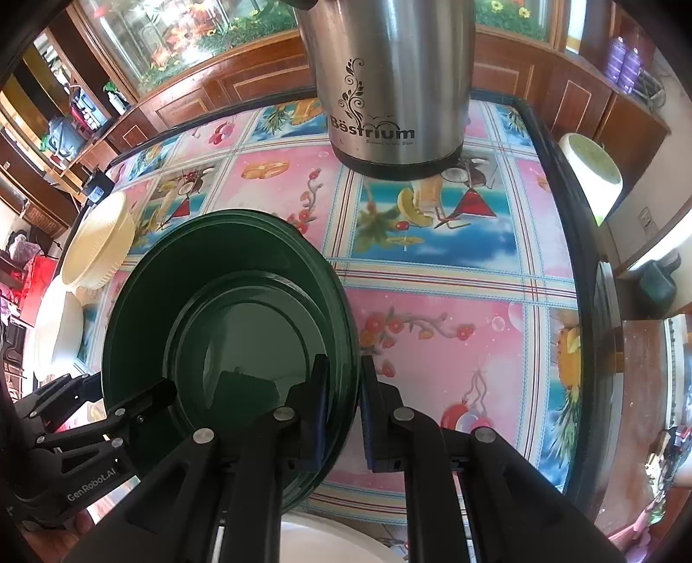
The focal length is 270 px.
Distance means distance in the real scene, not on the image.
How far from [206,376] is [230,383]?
0.022m

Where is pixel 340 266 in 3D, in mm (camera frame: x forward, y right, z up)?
(176, -2, 17)

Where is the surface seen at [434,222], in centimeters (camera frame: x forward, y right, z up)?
(17.5, 6.4, 4.9)

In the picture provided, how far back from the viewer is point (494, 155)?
0.189 m

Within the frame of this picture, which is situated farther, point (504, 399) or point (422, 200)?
point (422, 200)

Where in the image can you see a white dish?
[329, 541]

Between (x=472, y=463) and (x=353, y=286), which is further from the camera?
(x=353, y=286)

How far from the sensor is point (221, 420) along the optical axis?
0.491 ft

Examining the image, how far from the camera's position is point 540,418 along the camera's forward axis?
4.57 inches

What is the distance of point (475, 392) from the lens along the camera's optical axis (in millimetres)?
132

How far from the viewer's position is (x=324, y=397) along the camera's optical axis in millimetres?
90

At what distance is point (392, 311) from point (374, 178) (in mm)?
110

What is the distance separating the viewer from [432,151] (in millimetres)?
167

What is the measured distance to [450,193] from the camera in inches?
7.16

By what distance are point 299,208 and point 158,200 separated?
0.674 ft

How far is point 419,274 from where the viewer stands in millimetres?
164

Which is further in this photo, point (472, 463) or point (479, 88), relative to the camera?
point (479, 88)

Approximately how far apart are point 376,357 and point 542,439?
12.2 centimetres
